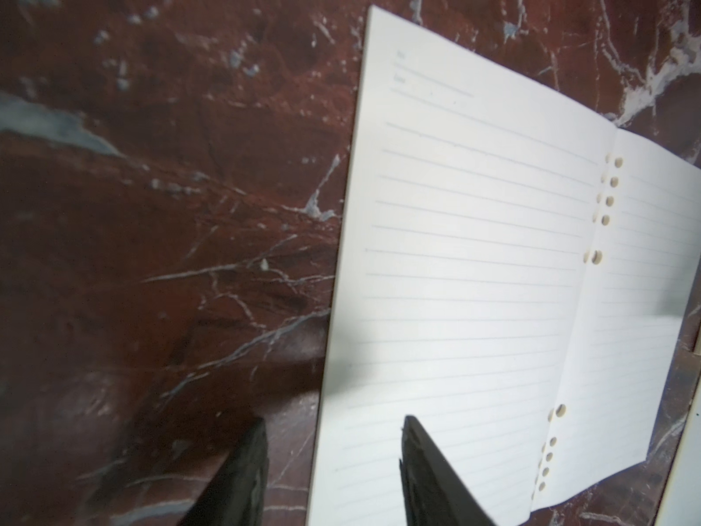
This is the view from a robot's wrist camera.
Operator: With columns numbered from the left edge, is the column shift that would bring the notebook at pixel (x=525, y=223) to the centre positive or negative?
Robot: negative
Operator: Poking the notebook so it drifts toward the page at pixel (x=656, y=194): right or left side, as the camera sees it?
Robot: left
